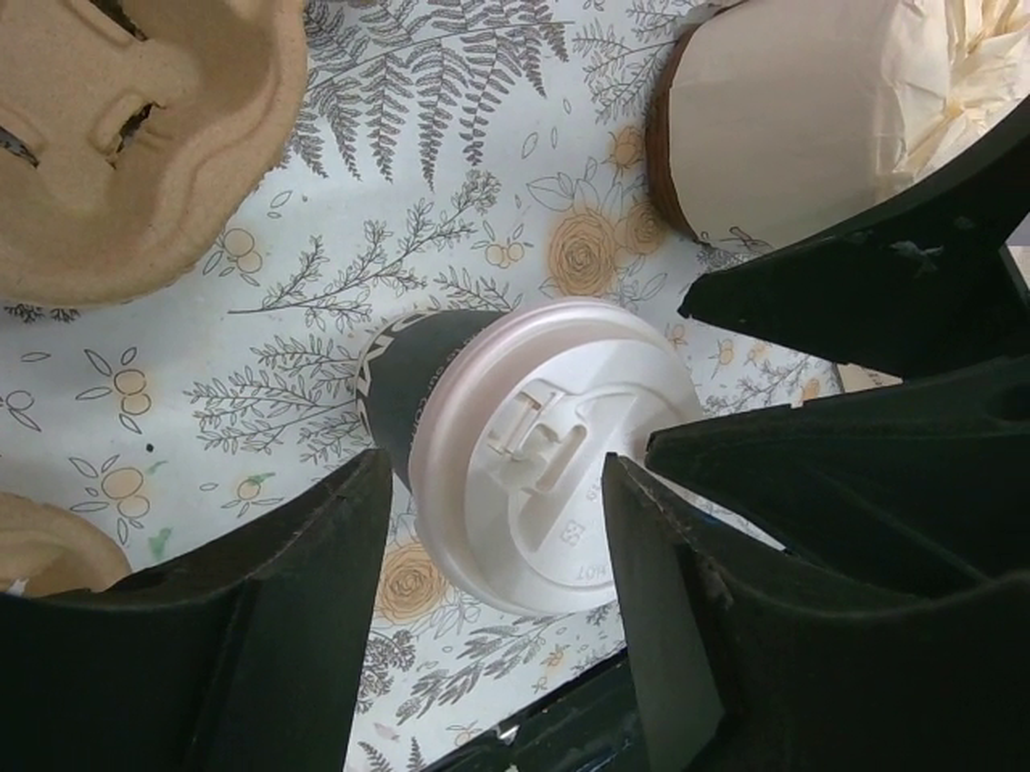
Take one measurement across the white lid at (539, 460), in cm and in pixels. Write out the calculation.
Actual span ≈ 8.4 cm
Endpoints: (476, 594), (612, 307)
Apparent span = √((612 − 476)² + (594 − 307)²) = 318 px
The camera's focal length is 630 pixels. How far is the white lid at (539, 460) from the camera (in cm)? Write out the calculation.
Depth = focal length × actual span / apparent span = 630 × 8.4 / 318 = 16.6 cm
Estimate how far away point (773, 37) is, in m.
0.24
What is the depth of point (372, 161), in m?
0.24
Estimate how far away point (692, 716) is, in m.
0.08
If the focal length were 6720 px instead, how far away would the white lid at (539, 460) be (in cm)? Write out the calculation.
Depth = focal length × actual span / apparent span = 6720 × 8.4 / 318 = 177.5 cm
